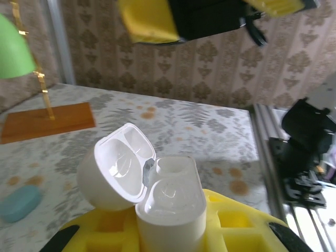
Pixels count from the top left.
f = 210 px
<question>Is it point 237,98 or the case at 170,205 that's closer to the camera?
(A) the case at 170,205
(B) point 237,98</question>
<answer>(A) the case at 170,205</answer>
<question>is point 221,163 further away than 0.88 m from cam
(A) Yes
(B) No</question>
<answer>(B) No</answer>
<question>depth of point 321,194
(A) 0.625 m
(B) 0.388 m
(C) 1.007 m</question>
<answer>(B) 0.388 m</answer>
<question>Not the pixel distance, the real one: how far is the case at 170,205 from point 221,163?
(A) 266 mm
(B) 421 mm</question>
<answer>(B) 421 mm</answer>
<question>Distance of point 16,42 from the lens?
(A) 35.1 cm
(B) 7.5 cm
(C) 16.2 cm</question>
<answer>(A) 35.1 cm</answer>
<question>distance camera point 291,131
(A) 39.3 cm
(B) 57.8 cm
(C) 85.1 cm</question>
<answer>(A) 39.3 cm</answer>
